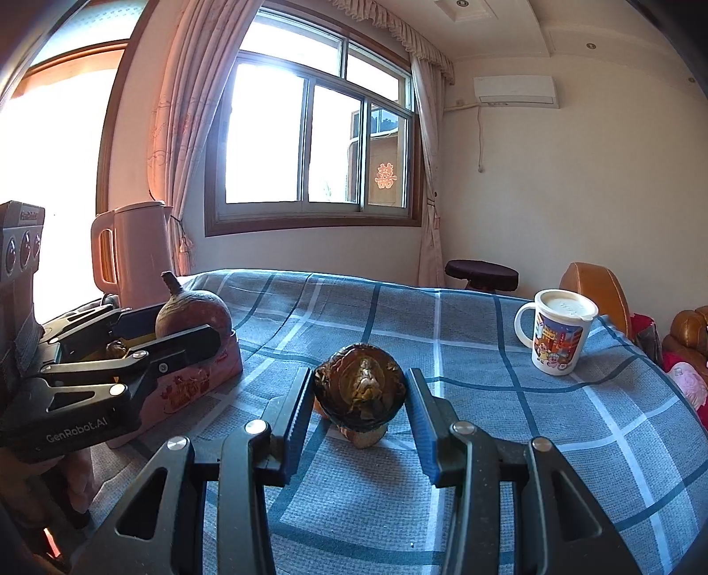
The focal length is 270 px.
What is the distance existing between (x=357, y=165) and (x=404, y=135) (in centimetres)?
67.2

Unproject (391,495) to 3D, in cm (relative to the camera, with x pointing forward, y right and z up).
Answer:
(15.5, 2.4, -13.4)

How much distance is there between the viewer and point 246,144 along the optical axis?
1.182m

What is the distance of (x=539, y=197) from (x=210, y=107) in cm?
237.5

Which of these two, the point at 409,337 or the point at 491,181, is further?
the point at 491,181

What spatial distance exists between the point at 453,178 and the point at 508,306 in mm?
2323

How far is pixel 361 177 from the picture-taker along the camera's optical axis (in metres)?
1.809

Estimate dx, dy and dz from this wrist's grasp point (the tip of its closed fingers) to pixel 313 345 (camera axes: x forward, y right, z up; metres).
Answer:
(0.233, -0.060, -0.019)

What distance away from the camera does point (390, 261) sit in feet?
7.095

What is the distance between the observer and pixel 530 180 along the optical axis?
5.861 ft

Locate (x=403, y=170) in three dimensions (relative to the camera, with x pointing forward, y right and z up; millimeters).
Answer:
(2139, 406, 1168)

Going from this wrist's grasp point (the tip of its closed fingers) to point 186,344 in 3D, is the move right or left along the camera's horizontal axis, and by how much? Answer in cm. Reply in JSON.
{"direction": "left", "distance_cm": 8.8}

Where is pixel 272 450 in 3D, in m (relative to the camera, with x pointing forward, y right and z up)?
(0.070, -0.025, -0.043)

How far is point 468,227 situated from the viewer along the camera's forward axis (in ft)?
7.572

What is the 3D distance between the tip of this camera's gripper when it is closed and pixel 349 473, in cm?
10.3

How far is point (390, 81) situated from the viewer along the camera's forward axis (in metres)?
1.843

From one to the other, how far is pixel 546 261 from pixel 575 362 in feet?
6.899

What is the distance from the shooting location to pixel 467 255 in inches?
93.52

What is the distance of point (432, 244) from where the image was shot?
2335mm

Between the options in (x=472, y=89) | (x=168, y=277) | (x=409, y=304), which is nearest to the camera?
(x=168, y=277)

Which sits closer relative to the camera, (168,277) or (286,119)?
(168,277)

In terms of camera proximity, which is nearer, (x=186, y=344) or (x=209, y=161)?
(x=186, y=344)

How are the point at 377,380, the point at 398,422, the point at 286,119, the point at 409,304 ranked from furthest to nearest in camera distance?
the point at 286,119, the point at 409,304, the point at 398,422, the point at 377,380

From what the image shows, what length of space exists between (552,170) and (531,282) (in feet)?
3.316

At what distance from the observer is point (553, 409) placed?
0.229m

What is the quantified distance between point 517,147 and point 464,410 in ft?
8.169

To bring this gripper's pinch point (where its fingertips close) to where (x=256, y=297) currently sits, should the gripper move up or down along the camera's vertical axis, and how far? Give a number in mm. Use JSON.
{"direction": "up", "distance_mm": 50}
